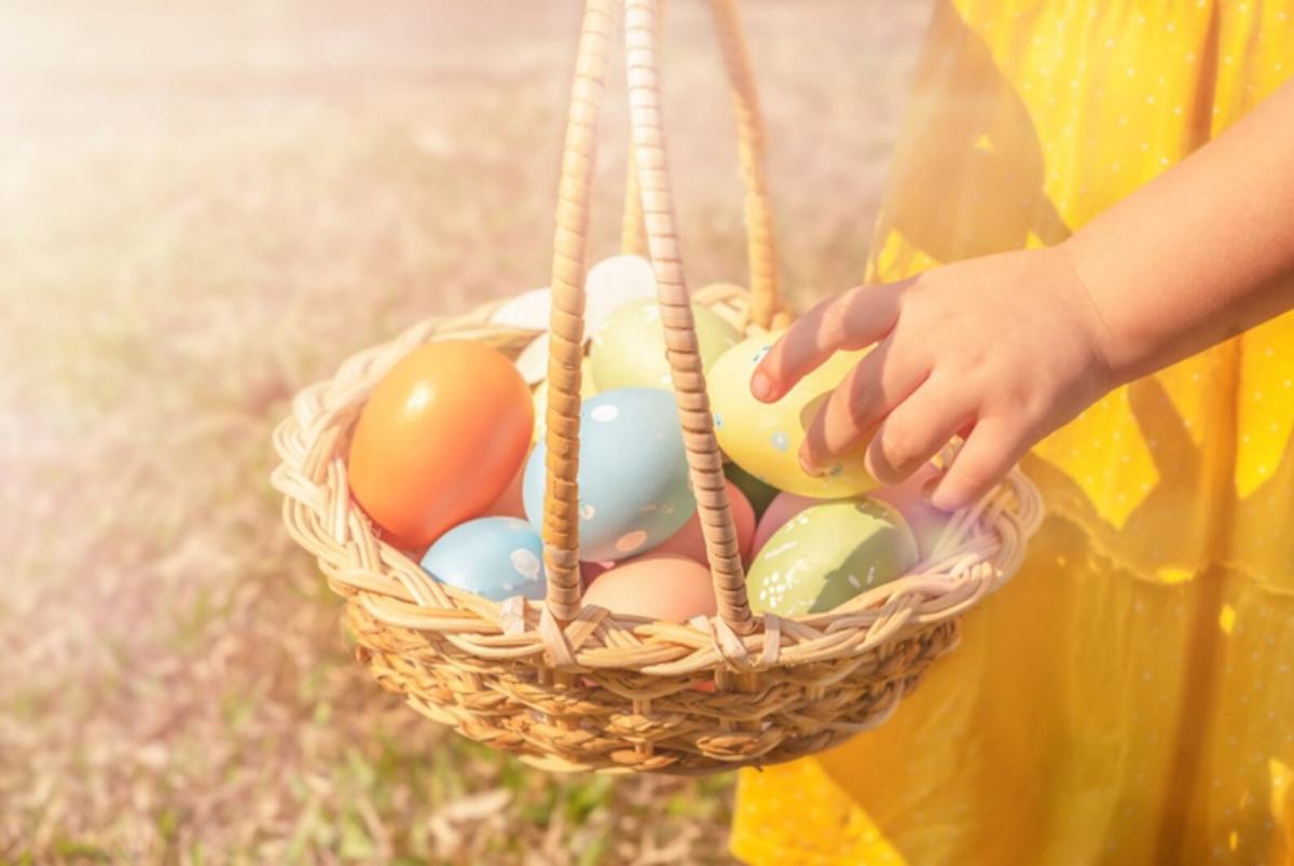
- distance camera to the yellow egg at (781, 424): 0.545 m
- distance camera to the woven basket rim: 0.479 m
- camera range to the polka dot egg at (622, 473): 0.547 m
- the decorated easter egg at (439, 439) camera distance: 0.566 m
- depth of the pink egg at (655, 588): 0.530 m
